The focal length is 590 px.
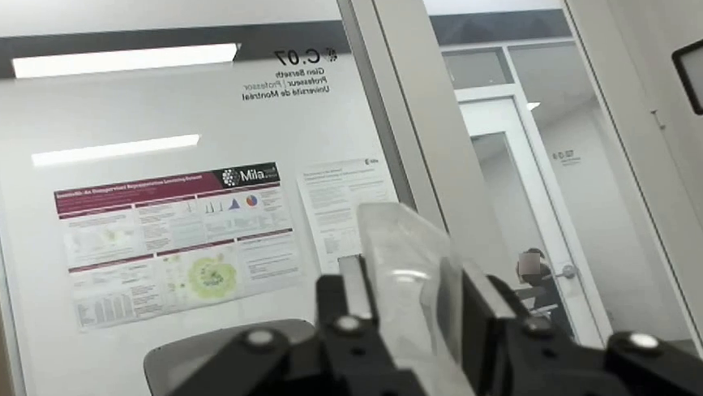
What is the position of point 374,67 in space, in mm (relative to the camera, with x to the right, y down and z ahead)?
(57, -346, 1623)

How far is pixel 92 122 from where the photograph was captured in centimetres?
190.3

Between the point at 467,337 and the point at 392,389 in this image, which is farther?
the point at 467,337

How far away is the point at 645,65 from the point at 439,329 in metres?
1.99

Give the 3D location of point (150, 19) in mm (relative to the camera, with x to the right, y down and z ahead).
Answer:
(-606, -538, 1772)

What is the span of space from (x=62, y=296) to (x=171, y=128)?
67.0 centimetres

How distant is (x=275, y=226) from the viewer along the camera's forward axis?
2211mm

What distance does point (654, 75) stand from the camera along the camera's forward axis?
189.1cm

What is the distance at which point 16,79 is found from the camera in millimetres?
1802

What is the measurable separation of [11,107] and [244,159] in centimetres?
76.4

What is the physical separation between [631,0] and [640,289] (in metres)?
0.93

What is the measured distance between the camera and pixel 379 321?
0.14m

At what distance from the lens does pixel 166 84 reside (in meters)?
1.99

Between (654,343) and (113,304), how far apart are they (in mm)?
2033

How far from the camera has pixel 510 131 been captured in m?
2.36

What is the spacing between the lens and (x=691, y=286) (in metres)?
1.85

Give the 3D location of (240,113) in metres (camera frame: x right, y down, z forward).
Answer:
(-0.392, -0.297, 2.081)

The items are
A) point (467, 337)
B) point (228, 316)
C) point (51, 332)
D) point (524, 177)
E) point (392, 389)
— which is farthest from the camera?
point (524, 177)

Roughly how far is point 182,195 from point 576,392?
2.12 metres

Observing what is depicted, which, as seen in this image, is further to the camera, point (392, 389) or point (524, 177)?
point (524, 177)

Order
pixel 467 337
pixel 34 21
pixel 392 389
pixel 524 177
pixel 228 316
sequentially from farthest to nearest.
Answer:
pixel 524 177 → pixel 228 316 → pixel 34 21 → pixel 467 337 → pixel 392 389

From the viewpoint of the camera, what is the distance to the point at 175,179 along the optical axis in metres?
2.11

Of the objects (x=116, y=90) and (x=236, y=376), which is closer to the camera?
(x=236, y=376)
